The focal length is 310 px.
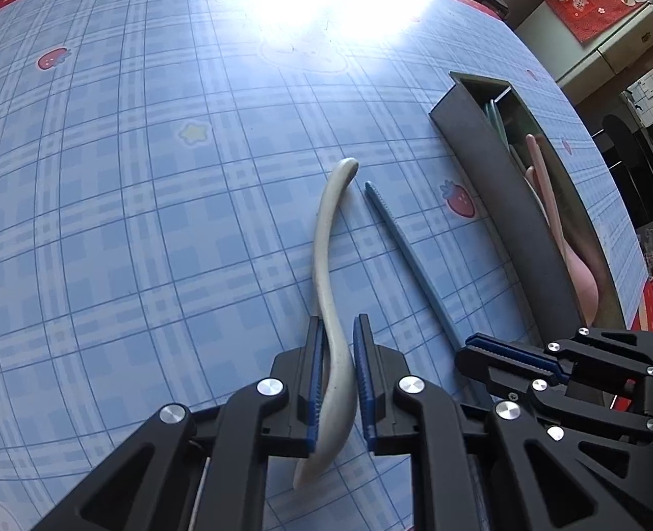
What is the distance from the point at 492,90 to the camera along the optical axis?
0.693 ft

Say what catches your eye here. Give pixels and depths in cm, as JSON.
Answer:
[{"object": "white spoon", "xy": [323, 290], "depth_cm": 12.8}]

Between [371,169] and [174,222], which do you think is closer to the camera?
[174,222]

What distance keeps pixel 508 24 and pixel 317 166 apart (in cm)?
213.4

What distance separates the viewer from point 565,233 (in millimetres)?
227

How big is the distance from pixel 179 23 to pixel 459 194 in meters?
0.243

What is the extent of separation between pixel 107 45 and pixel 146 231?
15.5cm

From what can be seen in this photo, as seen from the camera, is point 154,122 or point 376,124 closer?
point 154,122

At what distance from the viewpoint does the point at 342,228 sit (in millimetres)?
158

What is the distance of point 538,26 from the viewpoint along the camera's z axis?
1.062m

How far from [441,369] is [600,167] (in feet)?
1.741

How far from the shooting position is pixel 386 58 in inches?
8.69

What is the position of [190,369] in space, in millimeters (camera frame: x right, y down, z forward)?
(-56, 43, 116)

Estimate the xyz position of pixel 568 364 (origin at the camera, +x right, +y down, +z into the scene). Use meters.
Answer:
(0.123, 0.053, 0.120)

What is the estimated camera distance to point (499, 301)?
0.184 metres

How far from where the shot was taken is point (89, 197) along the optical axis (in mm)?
116

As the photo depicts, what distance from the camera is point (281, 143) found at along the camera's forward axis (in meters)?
0.160

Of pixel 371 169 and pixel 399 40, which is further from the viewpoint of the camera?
pixel 399 40
